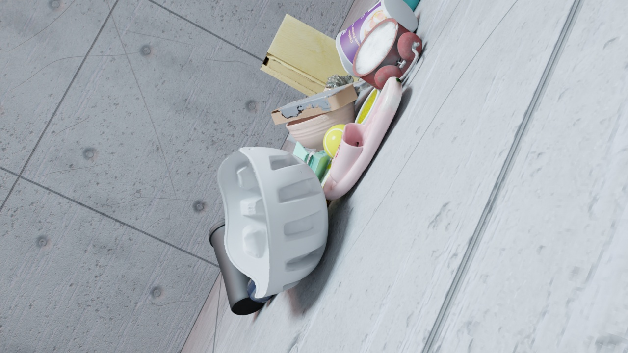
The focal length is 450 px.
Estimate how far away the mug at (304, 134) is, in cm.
124.1
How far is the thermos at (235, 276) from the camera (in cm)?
101.4
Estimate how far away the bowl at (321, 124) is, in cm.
95.0
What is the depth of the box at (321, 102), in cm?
95.3
